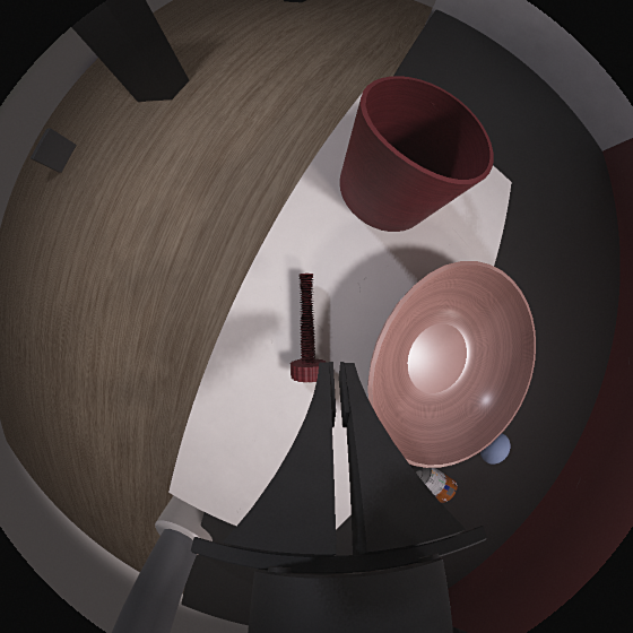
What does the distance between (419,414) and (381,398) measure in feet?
0.181

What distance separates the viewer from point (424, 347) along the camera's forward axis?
198 millimetres

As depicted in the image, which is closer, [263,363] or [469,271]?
[469,271]

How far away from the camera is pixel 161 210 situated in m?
0.962

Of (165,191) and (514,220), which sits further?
(165,191)

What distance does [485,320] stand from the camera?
0.186 meters

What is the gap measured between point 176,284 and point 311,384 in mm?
1056

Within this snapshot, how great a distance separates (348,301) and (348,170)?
0.106m

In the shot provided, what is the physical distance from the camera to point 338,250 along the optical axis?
0.194 meters

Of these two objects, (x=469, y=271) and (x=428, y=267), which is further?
(x=428, y=267)

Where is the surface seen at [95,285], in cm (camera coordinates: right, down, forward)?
(-132.7, -18.7, 97.0)

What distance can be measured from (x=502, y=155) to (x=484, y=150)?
0.199 metres

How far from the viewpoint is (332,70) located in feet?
3.034

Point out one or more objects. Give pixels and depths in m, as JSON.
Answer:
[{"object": "mug", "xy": [419, 137], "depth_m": 0.147}, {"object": "ball", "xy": [496, 450], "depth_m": 0.181}, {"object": "bowl", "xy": [452, 363], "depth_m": 0.200}, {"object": "battery", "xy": [438, 483], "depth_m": 0.182}, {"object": "bolt", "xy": [308, 363], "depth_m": 0.179}]

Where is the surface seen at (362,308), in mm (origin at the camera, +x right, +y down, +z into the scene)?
(39, -7, 198)

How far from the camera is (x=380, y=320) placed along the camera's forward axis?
0.199 m

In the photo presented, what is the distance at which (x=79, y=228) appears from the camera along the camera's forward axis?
0.936 metres

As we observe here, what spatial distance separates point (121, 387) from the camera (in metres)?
1.014
